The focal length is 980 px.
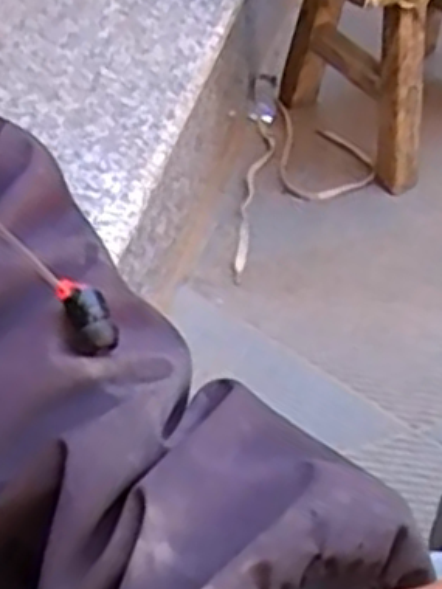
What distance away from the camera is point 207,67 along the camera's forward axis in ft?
3.015

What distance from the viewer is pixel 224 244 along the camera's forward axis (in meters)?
0.994

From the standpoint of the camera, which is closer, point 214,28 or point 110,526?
point 110,526

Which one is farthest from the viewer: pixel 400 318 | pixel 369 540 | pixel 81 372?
pixel 400 318

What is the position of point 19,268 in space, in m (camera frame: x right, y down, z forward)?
(-0.061, -0.008, 0.306)

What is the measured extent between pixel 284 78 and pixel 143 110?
0.333m

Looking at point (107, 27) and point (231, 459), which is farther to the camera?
point (107, 27)

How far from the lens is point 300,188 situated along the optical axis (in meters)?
1.046

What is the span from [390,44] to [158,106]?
0.269m

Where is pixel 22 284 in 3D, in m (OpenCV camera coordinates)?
(-0.060, -0.003, 0.303)

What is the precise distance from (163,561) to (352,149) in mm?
882

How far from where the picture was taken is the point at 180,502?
26.0 centimetres

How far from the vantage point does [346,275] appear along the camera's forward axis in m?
0.942

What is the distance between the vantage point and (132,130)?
0.846 meters

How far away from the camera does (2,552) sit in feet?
0.973

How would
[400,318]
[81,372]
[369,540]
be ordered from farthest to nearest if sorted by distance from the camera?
[400,318] → [81,372] → [369,540]

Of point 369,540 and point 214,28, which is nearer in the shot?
point 369,540

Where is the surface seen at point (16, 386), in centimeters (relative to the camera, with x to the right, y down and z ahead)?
(-5.9, 2.7, 29.1)

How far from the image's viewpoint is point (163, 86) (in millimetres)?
891

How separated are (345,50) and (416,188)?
6.52 inches

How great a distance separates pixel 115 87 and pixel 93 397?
24.93 inches

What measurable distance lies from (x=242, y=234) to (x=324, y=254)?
0.298ft

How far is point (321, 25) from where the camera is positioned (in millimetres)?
1048
